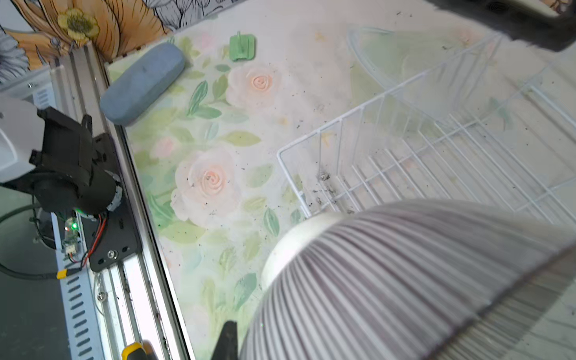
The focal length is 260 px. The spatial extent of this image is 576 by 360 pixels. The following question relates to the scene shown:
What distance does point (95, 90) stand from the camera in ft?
1.416

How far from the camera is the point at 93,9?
43.0 centimetres

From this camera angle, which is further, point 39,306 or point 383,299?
point 39,306

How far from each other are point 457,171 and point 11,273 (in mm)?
621

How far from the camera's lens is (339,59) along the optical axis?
1.500 feet

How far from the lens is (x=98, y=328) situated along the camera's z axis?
302 millimetres

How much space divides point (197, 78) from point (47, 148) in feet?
0.869

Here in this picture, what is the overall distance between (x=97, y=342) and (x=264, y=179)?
0.289 metres

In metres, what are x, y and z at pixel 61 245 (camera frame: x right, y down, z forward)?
(-0.324, 0.087, 0.334)

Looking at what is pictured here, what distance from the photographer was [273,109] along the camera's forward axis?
42.1 centimetres

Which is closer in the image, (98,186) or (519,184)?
(98,186)

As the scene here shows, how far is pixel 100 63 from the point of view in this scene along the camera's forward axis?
46.5 cm

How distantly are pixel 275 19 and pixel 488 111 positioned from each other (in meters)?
0.365

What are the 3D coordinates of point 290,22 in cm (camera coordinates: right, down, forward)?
(0.0, -26.7, 48.7)

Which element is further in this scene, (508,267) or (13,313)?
(13,313)

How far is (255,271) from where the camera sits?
1.095ft

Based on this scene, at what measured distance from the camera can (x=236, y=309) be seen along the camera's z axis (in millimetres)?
318
